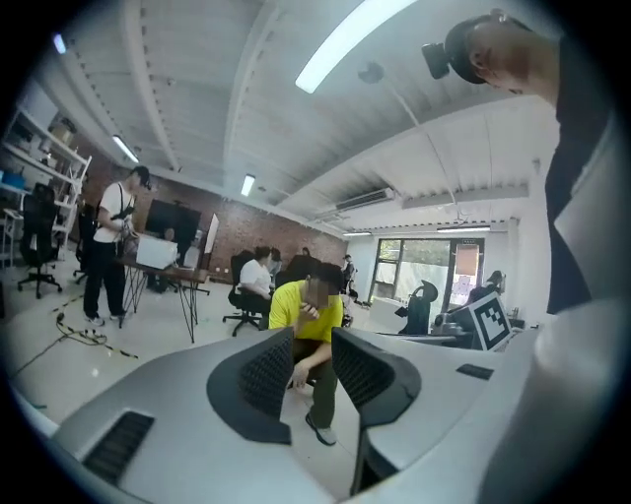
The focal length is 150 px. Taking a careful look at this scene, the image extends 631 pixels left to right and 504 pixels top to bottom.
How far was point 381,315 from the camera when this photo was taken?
3.72 m

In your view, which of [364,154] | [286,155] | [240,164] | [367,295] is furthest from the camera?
[367,295]

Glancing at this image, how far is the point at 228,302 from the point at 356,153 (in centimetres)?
347.3

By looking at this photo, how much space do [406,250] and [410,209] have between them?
2269 mm

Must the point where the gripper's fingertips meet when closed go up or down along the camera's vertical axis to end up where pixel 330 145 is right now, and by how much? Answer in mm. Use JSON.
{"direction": "up", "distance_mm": 1714}

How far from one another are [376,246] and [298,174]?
13.102ft

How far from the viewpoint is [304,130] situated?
180.0 cm

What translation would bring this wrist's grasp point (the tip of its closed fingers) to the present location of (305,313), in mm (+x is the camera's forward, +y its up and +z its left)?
(599, -249, 55)

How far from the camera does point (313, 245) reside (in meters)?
5.52

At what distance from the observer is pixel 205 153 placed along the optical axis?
2458 mm

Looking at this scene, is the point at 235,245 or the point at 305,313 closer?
the point at 305,313

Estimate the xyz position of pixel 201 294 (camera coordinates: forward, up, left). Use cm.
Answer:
(261.4, -87.7, 234.0)

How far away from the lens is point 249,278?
181.3cm

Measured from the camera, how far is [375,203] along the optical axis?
9.481ft

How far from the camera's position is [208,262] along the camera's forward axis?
3.72m

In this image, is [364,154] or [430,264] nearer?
[364,154]

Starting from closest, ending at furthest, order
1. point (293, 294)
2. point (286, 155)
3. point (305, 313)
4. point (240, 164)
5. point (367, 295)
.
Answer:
point (305, 313), point (293, 294), point (286, 155), point (240, 164), point (367, 295)

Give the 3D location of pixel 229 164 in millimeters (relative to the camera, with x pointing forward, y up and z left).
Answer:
(2674, 1881, 1821)

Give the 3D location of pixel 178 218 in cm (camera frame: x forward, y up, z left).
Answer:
(267.1, 79.1, 308.3)

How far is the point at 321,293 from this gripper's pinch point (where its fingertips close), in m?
0.63

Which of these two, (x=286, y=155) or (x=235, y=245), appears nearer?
(x=286, y=155)

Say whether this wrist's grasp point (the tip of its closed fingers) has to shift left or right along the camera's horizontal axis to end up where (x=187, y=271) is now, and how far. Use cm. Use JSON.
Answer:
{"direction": "left", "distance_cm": 143.4}

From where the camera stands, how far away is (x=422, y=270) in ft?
13.62

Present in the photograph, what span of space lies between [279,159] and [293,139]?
677 millimetres

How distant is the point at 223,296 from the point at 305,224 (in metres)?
3.53

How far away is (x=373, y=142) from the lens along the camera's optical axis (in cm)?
162.7

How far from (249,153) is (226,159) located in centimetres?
50.3
